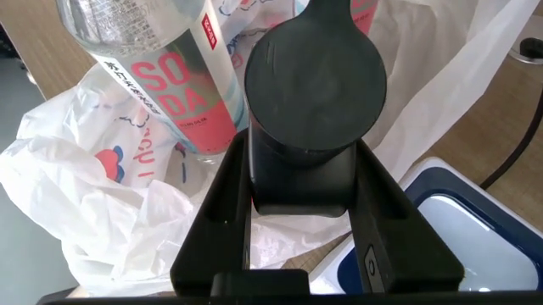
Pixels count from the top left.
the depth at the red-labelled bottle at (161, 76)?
0.12 metres
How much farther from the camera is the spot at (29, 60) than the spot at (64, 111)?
0.13 metres
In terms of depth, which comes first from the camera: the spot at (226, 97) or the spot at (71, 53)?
the spot at (226, 97)
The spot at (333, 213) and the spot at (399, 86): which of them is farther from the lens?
the spot at (399, 86)
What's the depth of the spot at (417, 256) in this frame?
0.07 metres
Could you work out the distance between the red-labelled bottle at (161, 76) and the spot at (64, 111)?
0.11 metres
